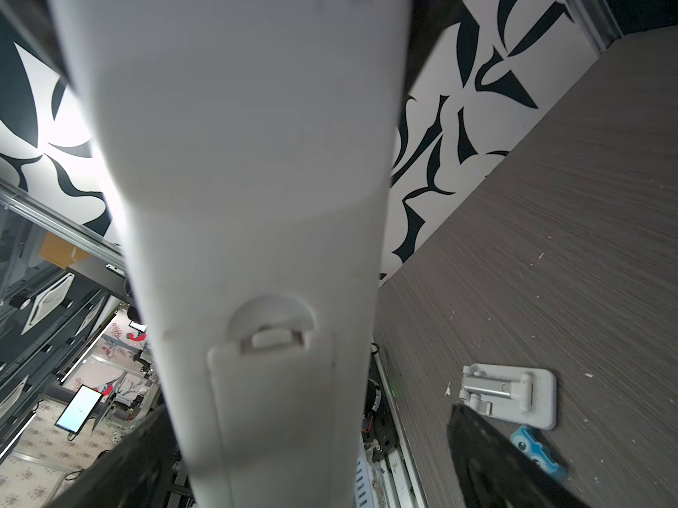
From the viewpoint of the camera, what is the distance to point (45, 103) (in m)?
0.52

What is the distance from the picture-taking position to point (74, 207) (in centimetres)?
60.4

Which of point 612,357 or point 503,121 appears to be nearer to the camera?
point 612,357

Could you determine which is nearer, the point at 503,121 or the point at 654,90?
the point at 654,90

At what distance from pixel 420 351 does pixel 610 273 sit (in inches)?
11.56

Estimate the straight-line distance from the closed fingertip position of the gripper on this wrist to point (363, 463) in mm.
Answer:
519

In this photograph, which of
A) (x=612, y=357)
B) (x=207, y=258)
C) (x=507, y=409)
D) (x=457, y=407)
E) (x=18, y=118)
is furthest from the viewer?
(x=18, y=118)

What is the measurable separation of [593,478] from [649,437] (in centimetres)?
6.3

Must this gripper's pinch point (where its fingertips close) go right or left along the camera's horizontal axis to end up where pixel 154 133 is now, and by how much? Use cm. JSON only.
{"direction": "left", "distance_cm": 1.9}

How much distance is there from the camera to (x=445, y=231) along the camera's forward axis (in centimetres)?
68.3

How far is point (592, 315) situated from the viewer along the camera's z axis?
38.3 centimetres

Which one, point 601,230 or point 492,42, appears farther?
point 492,42

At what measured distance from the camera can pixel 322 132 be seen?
0.05 metres

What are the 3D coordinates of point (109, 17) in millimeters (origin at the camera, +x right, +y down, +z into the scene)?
(-33, -32, 38)

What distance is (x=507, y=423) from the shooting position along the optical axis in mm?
385

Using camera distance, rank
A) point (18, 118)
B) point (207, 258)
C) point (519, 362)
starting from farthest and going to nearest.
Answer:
point (18, 118), point (519, 362), point (207, 258)

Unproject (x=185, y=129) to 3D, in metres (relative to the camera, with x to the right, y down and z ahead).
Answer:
(-0.024, -0.018, 0.043)

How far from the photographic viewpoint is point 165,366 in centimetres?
5.3

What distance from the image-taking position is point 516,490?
6.6 cm

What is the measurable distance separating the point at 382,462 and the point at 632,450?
0.33 meters

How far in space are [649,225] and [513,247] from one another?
0.16m

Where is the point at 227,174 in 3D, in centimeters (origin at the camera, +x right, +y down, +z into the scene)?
(-1.9, -1.2, 4.5)

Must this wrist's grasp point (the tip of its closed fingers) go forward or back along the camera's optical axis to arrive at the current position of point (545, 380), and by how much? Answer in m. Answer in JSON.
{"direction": "forward", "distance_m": 0.276}

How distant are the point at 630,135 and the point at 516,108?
0.26 m

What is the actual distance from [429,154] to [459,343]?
0.42 meters

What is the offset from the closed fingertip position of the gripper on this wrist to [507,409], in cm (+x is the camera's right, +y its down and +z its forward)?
(22.3, 13.6, 28.9)

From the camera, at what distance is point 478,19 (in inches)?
23.75
